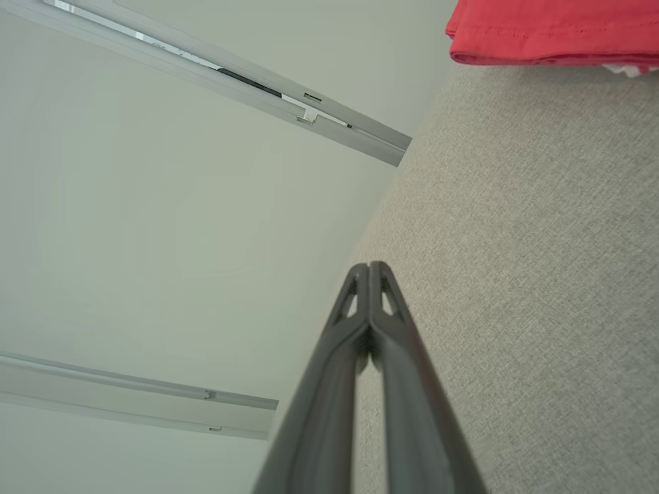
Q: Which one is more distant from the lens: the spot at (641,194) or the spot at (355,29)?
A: the spot at (355,29)
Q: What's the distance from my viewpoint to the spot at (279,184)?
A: 80.3 centimeters
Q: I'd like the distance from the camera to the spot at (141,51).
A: 64.4 centimeters
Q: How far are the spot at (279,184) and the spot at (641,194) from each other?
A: 72.3 centimeters
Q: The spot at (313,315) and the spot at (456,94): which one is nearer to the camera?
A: the spot at (456,94)
